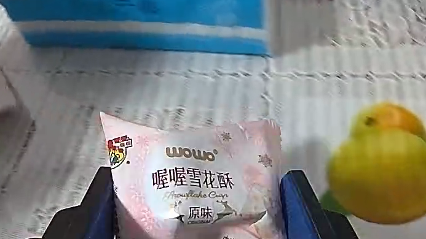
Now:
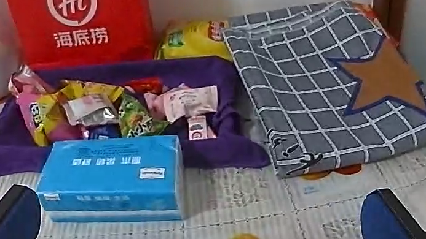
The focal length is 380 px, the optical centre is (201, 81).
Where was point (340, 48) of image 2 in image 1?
out of view
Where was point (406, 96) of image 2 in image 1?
out of view
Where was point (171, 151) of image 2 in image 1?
out of view
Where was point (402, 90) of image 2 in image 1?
out of view
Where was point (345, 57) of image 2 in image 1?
out of view
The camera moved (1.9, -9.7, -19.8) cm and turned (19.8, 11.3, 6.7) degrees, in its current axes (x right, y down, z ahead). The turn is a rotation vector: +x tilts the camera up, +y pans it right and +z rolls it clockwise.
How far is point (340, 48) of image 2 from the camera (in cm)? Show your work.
In image 1: out of view, so can't triangulate
Depth ≈ 58.8 cm
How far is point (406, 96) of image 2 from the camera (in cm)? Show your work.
In image 1: out of view, so can't triangulate
Depth ≈ 47.2 cm
